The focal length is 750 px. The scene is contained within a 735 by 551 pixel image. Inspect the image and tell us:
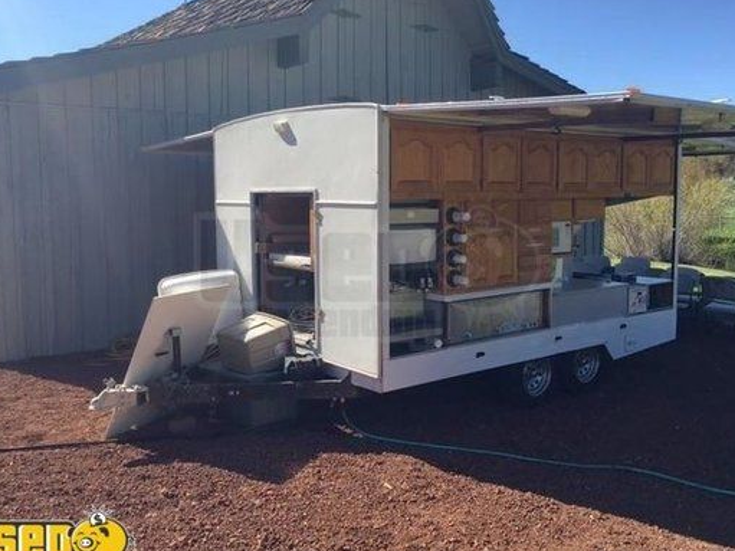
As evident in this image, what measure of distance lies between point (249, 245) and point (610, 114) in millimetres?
3280

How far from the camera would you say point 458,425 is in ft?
19.9

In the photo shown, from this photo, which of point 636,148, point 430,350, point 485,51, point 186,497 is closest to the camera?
point 186,497

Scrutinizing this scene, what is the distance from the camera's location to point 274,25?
8899 millimetres

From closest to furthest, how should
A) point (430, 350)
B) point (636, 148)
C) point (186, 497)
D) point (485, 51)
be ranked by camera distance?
point (186, 497)
point (430, 350)
point (636, 148)
point (485, 51)

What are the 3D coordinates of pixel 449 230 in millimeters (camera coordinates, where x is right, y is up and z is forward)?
(663, 360, 6042)

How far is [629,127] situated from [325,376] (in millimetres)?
3441

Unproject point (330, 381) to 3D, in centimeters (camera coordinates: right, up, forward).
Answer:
(-29, -82, 576)

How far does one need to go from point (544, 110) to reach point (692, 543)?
111 inches

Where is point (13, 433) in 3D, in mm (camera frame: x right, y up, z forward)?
(-2769, -1238, 5902)

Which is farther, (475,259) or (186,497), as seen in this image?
(475,259)

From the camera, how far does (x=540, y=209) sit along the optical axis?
661cm

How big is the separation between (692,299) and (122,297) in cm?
739

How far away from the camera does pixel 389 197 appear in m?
5.50

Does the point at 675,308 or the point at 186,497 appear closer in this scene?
the point at 186,497

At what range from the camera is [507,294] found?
21.0 ft

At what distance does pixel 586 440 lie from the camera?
5.71 meters

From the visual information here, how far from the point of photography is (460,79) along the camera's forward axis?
12159 millimetres

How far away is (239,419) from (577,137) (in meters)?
3.93

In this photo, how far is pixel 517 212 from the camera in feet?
21.2

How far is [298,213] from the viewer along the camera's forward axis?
7023 mm

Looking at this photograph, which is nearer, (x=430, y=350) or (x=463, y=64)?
(x=430, y=350)

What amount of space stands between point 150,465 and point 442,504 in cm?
204
